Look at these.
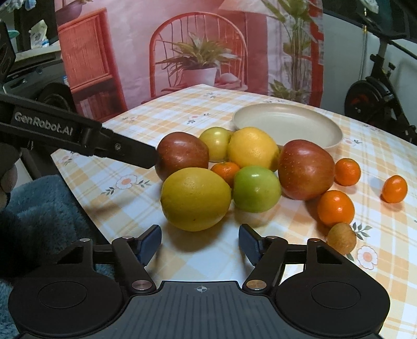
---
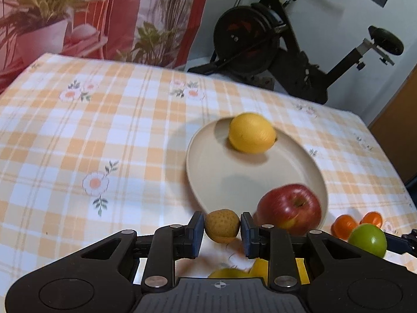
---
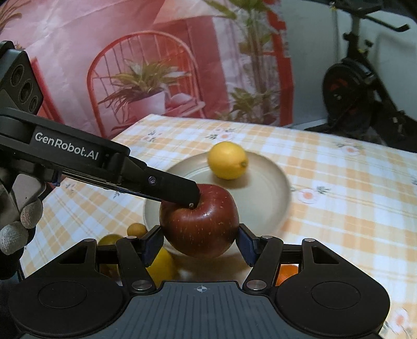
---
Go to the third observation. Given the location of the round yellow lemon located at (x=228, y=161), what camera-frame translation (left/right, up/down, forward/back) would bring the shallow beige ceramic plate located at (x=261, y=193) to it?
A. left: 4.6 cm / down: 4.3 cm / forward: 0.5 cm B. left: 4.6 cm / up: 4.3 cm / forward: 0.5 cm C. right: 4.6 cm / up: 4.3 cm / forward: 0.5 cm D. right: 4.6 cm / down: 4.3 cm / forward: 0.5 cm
B.
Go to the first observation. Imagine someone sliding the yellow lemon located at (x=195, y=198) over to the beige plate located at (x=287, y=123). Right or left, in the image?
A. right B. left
A.
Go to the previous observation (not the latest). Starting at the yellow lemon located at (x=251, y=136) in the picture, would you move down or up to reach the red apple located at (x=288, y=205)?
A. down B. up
A.
